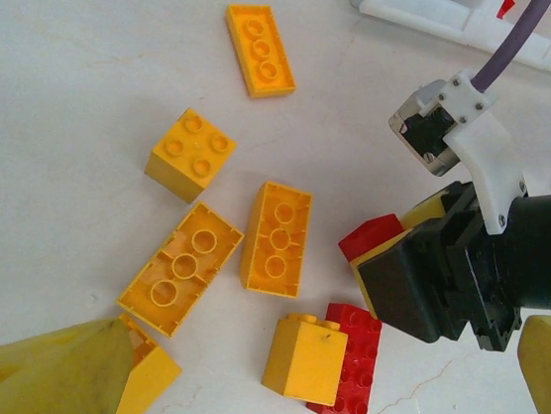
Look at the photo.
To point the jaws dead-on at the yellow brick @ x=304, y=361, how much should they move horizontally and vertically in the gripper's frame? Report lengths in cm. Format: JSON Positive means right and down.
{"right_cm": -0.9, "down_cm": 10.0}
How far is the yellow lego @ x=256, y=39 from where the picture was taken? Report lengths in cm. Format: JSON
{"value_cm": 26.7}
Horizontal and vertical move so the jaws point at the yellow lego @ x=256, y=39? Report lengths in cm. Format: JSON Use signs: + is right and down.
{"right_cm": -4.5, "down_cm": -5.1}
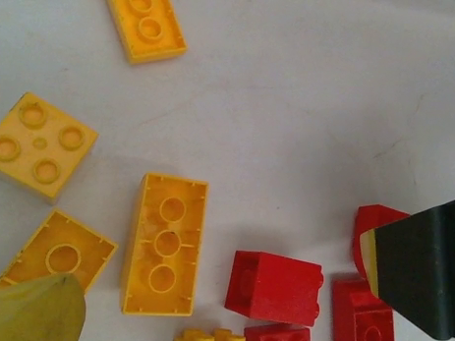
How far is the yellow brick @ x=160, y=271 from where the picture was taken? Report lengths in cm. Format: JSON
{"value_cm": 18.0}
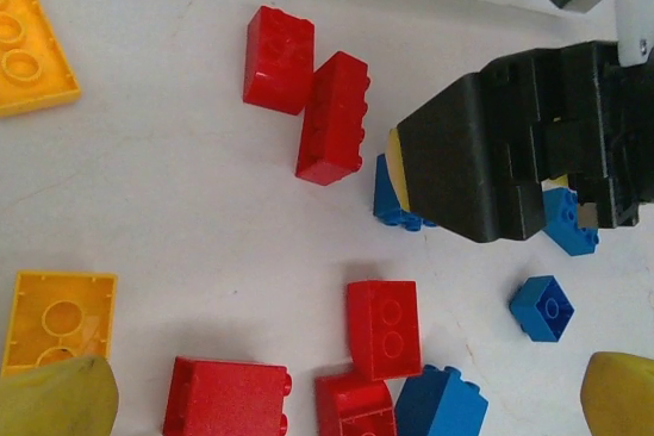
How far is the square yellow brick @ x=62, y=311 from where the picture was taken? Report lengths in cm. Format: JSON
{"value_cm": 16.4}
